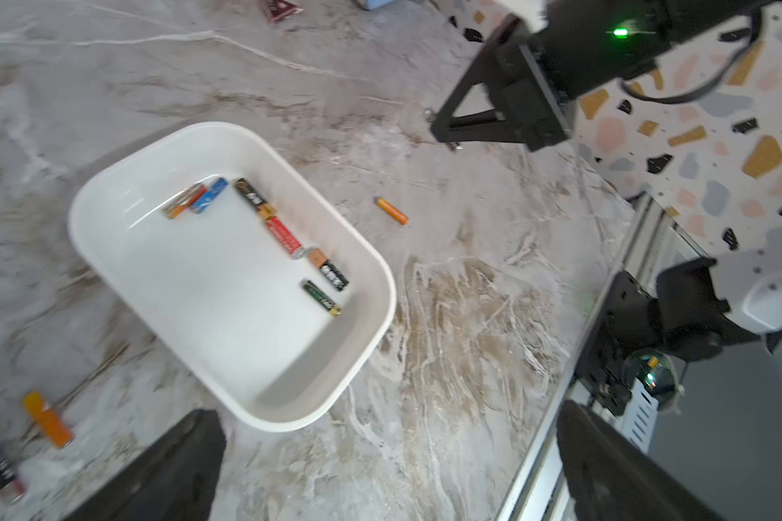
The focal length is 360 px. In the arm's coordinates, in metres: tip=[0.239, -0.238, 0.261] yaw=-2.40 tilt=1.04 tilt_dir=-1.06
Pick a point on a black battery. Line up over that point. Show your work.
Black battery: pixel (0, 470)
Spot straight below the gripper: (281, 440)
Gap right in the image ≈ -0.176 m
Gap up in the image ≈ -0.016 m
Image right, in the arm's axes = (cos(yaw), sin(yaw)) = (cos(-2.40), sin(-2.40)) = (-0.737, -0.675)
Image up, in the arm's axes = (-sin(yaw), cos(yaw)) = (0.675, -0.737)
Move = gap right * image right + gap up * image up = -0.176 * (-0.737, -0.675) + (-0.016) * (0.675, -0.737) = (0.119, 0.131) m
Target = tip + move = (0.239, -0.238) + (0.119, 0.131) = (0.358, -0.107) m
Distance to move = sqrt(0.119^2 + 0.131^2) = 0.177 m
Lined up to begin with (within 0.02 m)? 0.177 >= 0.02, so no
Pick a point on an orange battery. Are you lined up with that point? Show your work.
Orange battery: pixel (391, 211)
Spot straight below the gripper: (281, 440)
Gap right in the image ≈ 0.096 m
Gap up in the image ≈ 0.225 m
Image right, in the arm's axes = (cos(yaw), sin(yaw)) = (cos(-2.40), sin(-2.40)) = (-0.737, -0.675)
Image up, in the arm's axes = (-sin(yaw), cos(yaw)) = (0.675, -0.737)
Move = gap right * image right + gap up * image up = 0.096 * (-0.737, -0.675) + 0.225 * (0.675, -0.737) = (0.081, -0.231) m
Target = tip + move = (0.239, -0.238) + (0.081, -0.231) = (0.320, -0.469) m
Distance to move = sqrt(0.081^2 + (-0.231)^2) = 0.245 m
Lined up (within 0.02 m)? 0.245 >= 0.02, so no
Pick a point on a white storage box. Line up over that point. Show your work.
White storage box: pixel (109, 190)
Spot straight below the gripper: (281, 440)
Gap right in the image ≈ -0.162 m
Gap up in the image ≈ 0.161 m
Image right, in the arm's axes = (cos(yaw), sin(yaw)) = (cos(-2.40), sin(-2.40)) = (-0.737, -0.675)
Image up, in the arm's axes = (-sin(yaw), cos(yaw)) = (0.675, -0.737)
Move = gap right * image right + gap up * image up = -0.162 * (-0.737, -0.675) + 0.161 * (0.675, -0.737) = (0.228, -0.009) m
Target = tip + move = (0.239, -0.238) + (0.228, -0.009) = (0.467, -0.247) m
Distance to move = sqrt(0.228^2 + (-0.009)^2) = 0.228 m
Lined up to begin with (within 0.02 m)? 0.228 >= 0.02, so no
